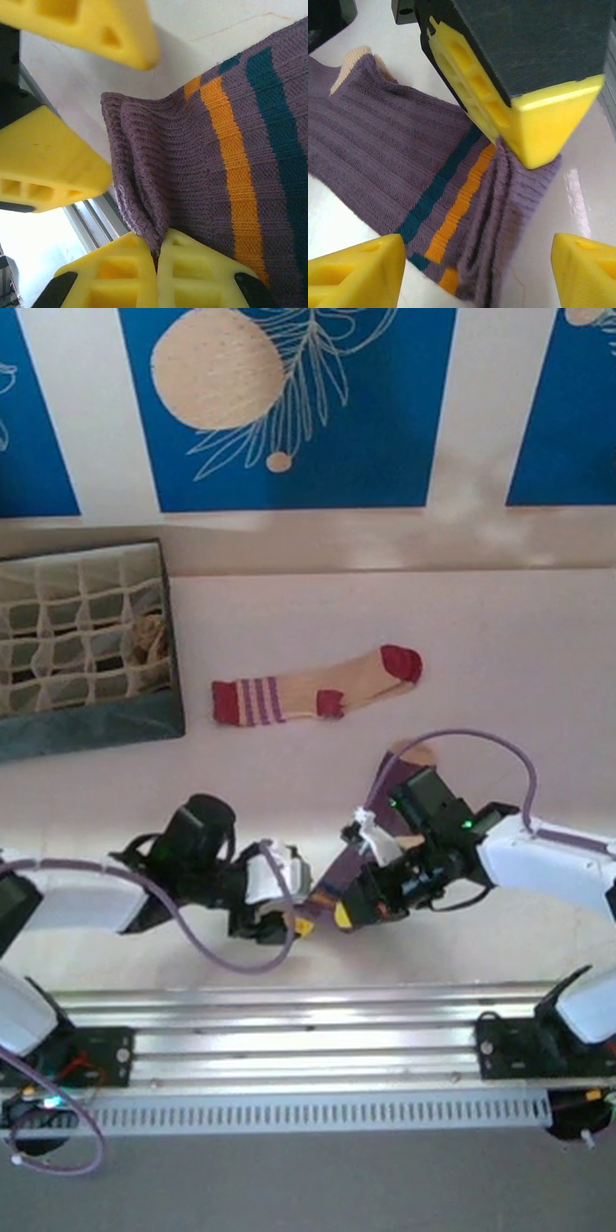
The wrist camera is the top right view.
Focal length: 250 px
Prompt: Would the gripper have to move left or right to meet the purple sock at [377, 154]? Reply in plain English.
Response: In the photo, the purple sock at [377, 154] is found to the left of the gripper.

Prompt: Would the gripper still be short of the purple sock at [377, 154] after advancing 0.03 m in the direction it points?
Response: Yes.

